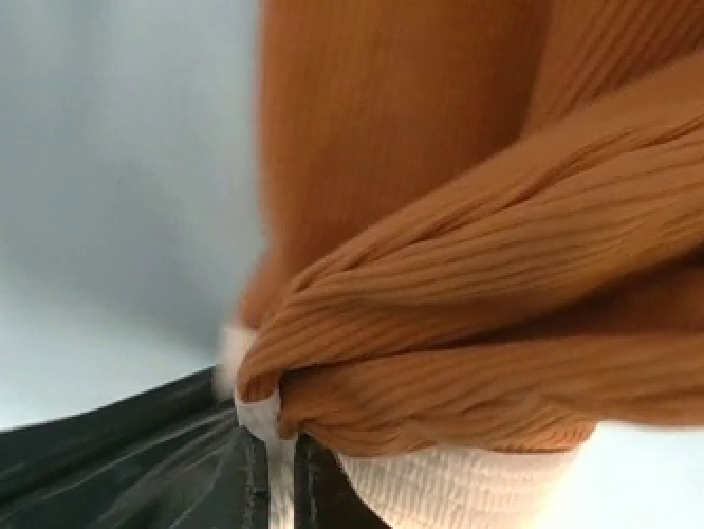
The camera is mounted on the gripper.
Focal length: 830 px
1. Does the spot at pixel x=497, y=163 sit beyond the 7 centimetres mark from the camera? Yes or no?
Yes.
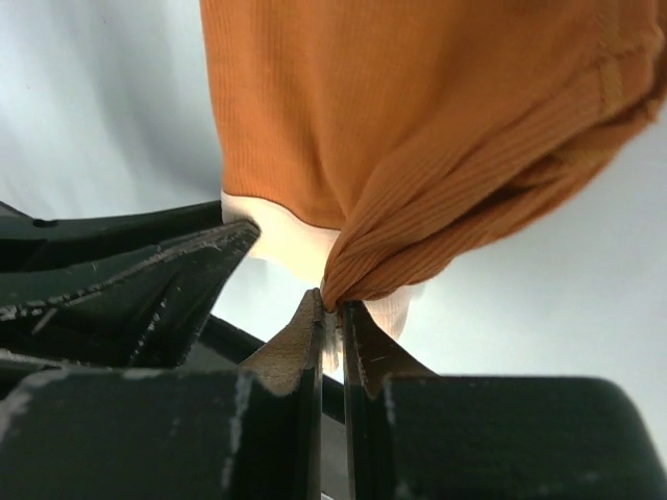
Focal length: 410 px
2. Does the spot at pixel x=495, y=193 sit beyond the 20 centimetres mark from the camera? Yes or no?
No.
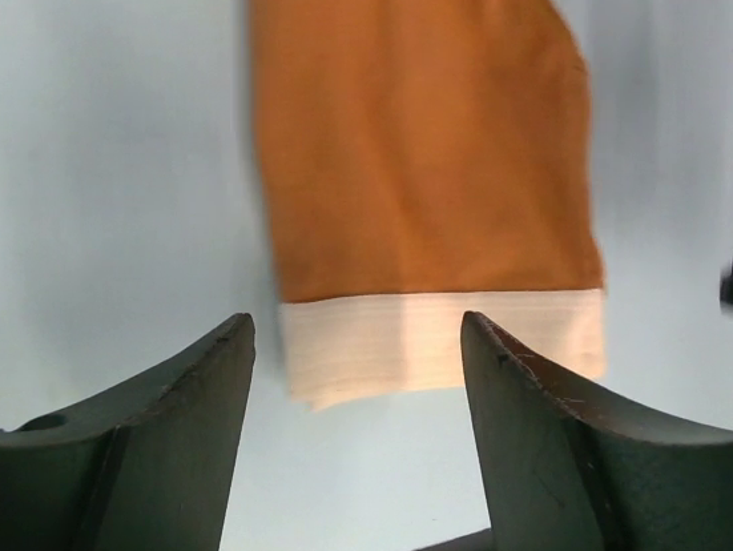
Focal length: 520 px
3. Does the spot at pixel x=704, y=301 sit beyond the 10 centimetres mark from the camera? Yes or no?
Yes.
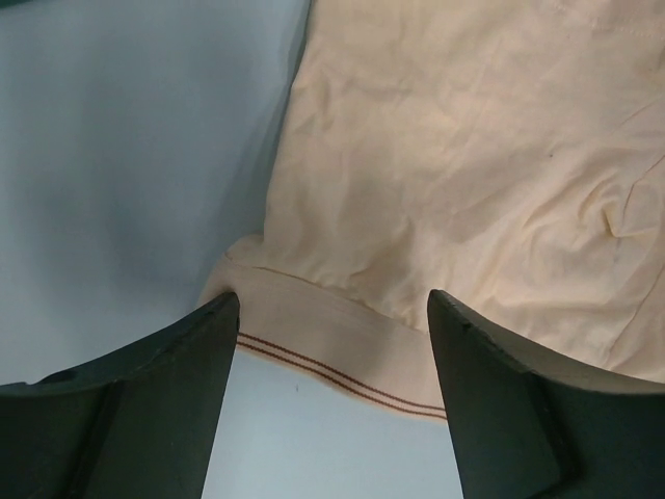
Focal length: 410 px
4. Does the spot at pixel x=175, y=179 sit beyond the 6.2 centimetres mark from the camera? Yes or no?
Yes.
